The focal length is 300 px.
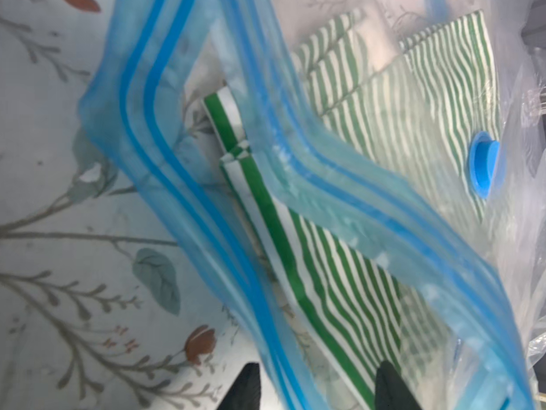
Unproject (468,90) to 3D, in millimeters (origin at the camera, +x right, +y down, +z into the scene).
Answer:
(167, -91, 232)

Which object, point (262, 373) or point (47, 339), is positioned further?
point (262, 373)

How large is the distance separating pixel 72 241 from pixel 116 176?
1.9 cm

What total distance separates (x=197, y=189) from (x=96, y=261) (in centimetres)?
3.5

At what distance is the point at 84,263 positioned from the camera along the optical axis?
3.52 inches

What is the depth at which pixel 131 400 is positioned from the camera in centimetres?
9.5

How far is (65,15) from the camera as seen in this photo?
88 millimetres

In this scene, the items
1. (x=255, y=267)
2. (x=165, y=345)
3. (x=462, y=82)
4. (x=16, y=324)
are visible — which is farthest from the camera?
(x=462, y=82)

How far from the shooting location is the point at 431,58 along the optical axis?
210 mm

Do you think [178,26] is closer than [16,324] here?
No

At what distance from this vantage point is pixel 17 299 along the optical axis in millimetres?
81

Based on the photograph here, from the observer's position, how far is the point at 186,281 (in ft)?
0.348

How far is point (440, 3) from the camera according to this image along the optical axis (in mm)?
237

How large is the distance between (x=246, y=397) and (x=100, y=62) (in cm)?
9.5

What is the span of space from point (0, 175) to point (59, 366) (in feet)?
0.153

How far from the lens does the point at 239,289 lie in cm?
11.7

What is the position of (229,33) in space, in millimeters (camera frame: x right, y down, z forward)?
(-15, -59, 113)

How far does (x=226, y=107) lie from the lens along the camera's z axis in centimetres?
11.1

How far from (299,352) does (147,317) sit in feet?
0.229

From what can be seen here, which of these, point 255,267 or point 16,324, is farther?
point 255,267

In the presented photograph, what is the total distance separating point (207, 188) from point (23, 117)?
0.049m

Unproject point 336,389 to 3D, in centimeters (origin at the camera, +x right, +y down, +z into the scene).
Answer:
(3.4, 9.0, 15.0)

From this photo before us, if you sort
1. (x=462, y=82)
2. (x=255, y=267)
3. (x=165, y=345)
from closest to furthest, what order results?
(x=165, y=345) < (x=255, y=267) < (x=462, y=82)
